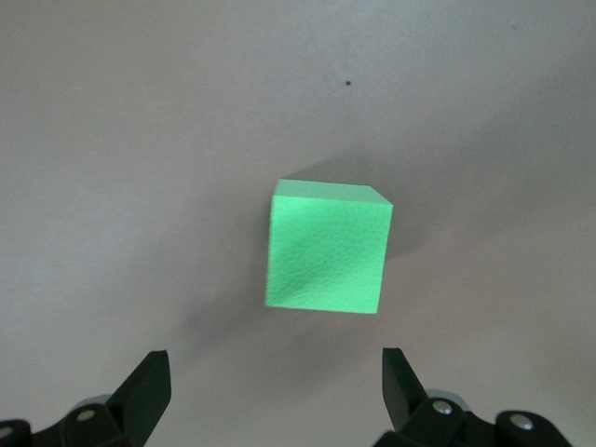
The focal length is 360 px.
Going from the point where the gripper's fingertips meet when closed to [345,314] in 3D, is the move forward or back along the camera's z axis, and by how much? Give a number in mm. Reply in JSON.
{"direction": "forward", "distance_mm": 96}

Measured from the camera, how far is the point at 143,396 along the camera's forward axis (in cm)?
12.4

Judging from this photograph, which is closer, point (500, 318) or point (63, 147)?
point (63, 147)

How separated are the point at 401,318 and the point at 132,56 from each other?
0.249 meters

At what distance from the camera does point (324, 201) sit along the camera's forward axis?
0.528 ft

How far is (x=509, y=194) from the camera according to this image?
23.6cm

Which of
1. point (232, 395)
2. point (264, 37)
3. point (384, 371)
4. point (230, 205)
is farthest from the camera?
point (232, 395)

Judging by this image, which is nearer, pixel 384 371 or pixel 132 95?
pixel 384 371

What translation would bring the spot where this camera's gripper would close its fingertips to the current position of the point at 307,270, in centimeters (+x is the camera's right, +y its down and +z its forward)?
(1.4, -3.8, 0.5)

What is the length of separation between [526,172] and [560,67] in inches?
2.54

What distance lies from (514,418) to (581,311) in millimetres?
216

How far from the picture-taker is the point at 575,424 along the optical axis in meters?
0.282

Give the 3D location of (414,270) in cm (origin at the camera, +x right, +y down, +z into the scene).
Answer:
(8.0, 3.2, 25.0)

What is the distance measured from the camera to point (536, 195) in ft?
0.775

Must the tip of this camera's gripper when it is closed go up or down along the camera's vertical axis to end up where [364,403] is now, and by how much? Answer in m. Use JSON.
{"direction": "down", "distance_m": 0.079}

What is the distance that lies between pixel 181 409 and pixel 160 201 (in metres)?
0.166

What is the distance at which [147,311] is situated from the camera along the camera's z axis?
261 millimetres

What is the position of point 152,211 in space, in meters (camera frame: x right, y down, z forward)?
(-0.100, -0.009, 0.242)

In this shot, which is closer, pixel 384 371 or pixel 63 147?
pixel 384 371

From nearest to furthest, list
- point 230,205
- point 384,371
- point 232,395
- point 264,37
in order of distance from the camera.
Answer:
point 384,371
point 264,37
point 230,205
point 232,395

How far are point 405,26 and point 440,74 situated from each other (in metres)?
0.035

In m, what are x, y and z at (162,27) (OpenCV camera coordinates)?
(-0.083, -0.119, 0.214)

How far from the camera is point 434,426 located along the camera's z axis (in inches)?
3.77

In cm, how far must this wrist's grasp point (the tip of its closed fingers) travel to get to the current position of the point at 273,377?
12.4

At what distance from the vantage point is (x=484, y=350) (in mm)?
266

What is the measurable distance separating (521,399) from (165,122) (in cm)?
32.9

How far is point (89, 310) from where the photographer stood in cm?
26.1
